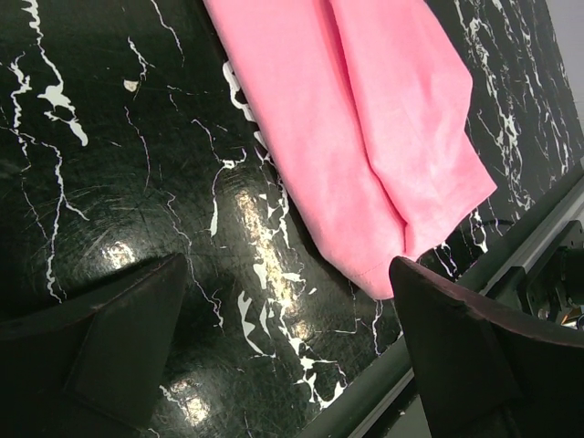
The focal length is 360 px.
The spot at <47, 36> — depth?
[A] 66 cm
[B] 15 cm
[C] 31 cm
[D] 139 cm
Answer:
[B]
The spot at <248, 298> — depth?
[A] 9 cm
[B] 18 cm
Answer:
[B]
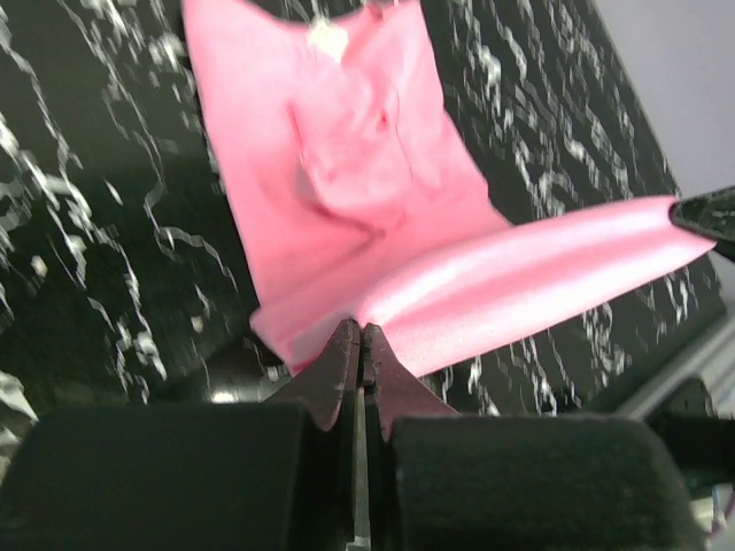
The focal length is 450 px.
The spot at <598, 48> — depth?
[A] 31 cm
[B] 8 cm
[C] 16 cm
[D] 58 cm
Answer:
[D]
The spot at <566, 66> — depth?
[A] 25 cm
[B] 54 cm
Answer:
[B]
